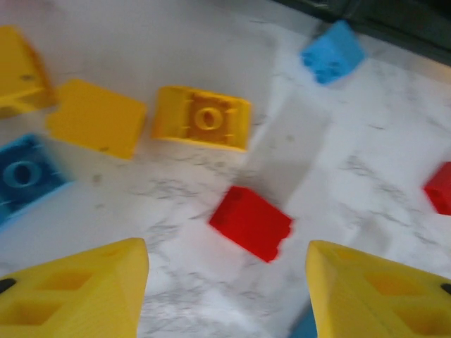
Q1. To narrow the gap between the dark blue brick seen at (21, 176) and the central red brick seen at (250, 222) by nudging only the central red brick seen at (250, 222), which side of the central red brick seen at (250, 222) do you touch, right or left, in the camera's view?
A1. right

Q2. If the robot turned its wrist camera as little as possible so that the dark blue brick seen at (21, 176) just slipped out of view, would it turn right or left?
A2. right

